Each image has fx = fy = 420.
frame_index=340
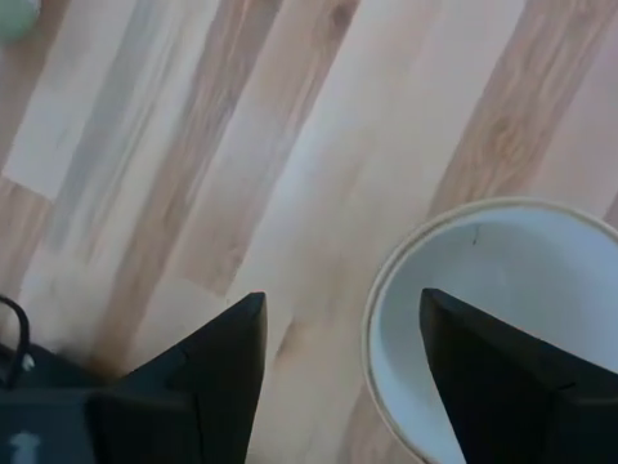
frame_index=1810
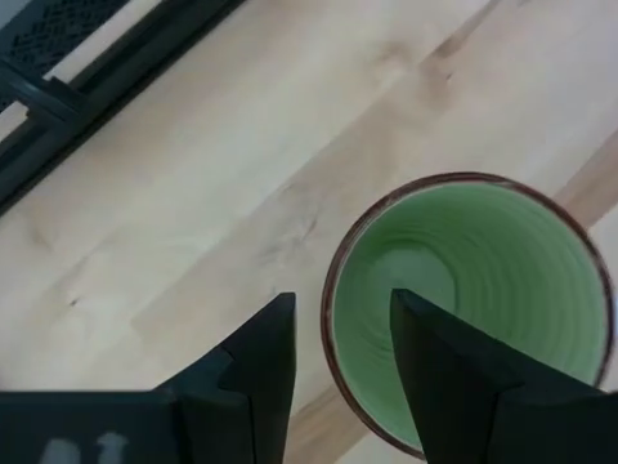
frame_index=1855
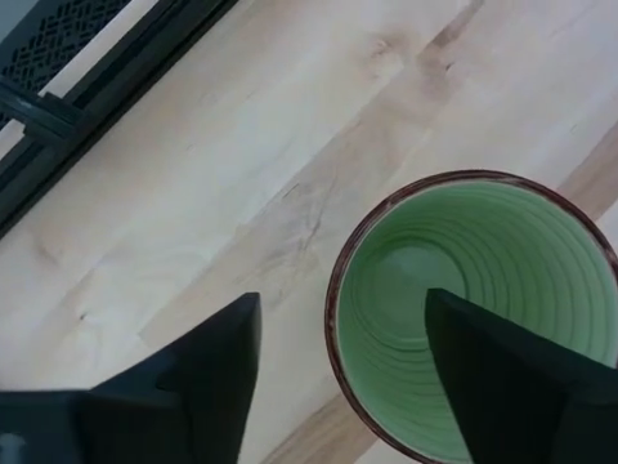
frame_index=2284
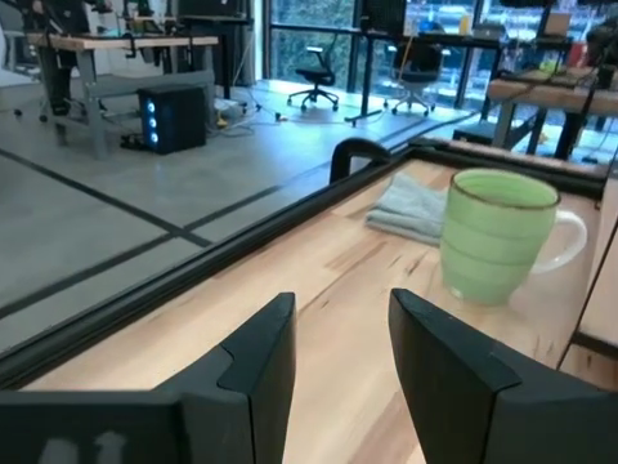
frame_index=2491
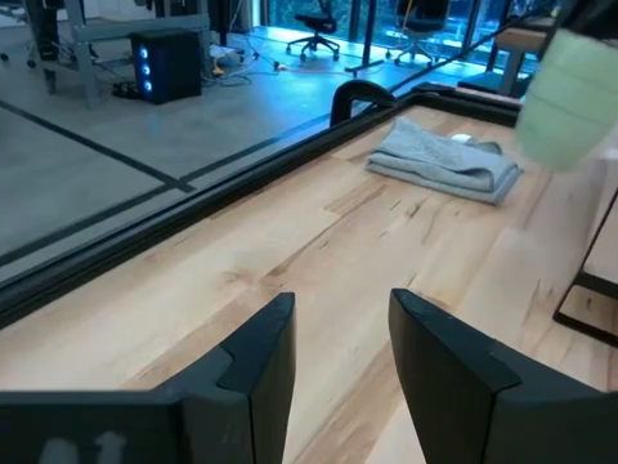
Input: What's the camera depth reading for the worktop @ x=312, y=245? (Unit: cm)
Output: ~36.2cm
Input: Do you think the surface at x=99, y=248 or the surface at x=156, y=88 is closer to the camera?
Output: the surface at x=99, y=248
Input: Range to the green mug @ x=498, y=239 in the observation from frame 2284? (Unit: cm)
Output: ~33.0cm
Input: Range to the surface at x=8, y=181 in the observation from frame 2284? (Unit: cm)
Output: ~276.9cm
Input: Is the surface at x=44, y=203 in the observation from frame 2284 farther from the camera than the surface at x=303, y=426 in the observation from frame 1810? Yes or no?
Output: yes
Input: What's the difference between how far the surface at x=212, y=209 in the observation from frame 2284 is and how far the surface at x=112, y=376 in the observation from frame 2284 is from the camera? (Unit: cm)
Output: ~225.7cm
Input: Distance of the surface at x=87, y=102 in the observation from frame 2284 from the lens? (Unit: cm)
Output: ~309.0cm
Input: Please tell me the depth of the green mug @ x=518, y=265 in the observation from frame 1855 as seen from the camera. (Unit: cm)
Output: ~15.9cm
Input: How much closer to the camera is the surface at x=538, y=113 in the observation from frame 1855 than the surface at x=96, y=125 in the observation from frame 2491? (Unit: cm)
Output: 264.8cm
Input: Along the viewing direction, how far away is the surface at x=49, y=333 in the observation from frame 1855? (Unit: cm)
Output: ~23.1cm
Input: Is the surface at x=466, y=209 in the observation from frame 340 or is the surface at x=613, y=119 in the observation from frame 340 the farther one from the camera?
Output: the surface at x=613, y=119 in the observation from frame 340
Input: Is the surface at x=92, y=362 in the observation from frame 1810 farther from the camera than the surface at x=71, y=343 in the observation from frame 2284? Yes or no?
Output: no
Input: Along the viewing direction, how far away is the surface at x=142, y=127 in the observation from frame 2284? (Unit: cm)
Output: ~343.8cm
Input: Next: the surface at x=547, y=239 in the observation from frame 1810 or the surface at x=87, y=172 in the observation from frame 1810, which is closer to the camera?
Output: the surface at x=547, y=239 in the observation from frame 1810
